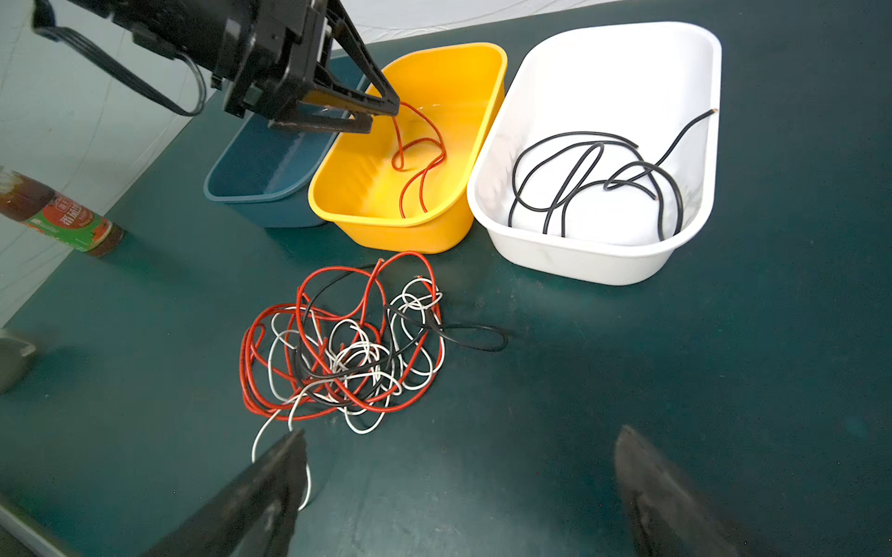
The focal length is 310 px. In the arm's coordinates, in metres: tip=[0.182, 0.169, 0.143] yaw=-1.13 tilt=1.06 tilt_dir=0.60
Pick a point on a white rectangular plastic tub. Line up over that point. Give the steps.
White rectangular plastic tub: pixel (627, 80)
Spot straight below the gripper: (510, 470)
Offset right in the picture ~ 0.154 m
Offset up in the picture ~ 0.334 m
Picture right, in the arm's axes = (cos(yaw), sin(yaw)) = (cos(-1.13), sin(-1.13)) = (0.427, -0.904)
Picture up, in the arm's axes = (-sin(yaw), cos(yaw)) = (0.904, 0.427)
Move = offset right * picture right + offset up * picture up = 0.154 * (0.427, -0.904) + 0.334 * (0.904, 0.427) = (0.368, 0.003) m
New position = tip + move = (0.182, 0.169) + (0.368, 0.003) = (0.550, 0.172) m
Distance to move = sqrt(0.368**2 + 0.003**2) = 0.368 m
Lined up already (within 0.02 m)? 0.368 >= 0.02, so no
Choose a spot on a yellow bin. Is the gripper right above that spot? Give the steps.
Yellow bin: pixel (450, 80)
Spot straight below the gripper: (510, 470)
Offset right in the picture ~ -0.039 m
Offset up in the picture ~ 0.403 m
Picture right, in the arm's axes = (cos(yaw), sin(yaw)) = (cos(-1.13), sin(-1.13)) = (0.427, -0.904)
Picture up, in the arm's axes = (-sin(yaw), cos(yaw)) = (0.904, 0.427)
Move = offset right * picture right + offset up * picture up = -0.039 * (0.427, -0.904) + 0.403 * (0.904, 0.427) = (0.348, 0.207) m
New position = tip + move = (0.182, 0.169) + (0.348, 0.207) = (0.530, 0.376) m
Distance to move = sqrt(0.348**2 + 0.207**2) = 0.405 m
Lined up (within 0.02 m)? 0.405 >= 0.02, so no
